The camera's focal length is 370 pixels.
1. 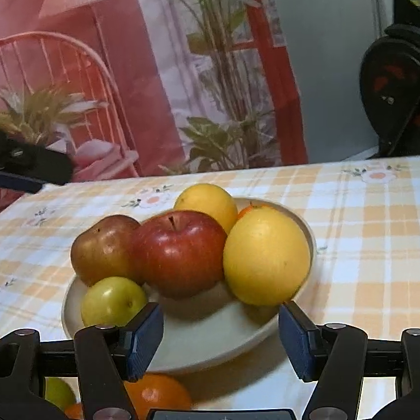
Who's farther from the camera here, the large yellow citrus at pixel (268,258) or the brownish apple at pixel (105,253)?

the brownish apple

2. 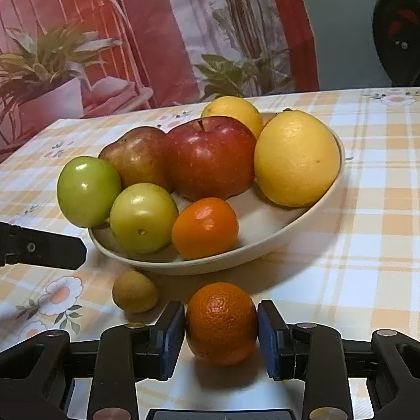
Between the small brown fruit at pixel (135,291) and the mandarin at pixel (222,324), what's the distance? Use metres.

0.082 meters

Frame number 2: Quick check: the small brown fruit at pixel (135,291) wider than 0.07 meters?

no

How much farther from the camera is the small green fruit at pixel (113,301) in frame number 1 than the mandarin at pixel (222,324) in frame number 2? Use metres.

0.093 meters

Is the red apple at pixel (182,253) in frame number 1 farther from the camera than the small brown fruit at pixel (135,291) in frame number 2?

yes

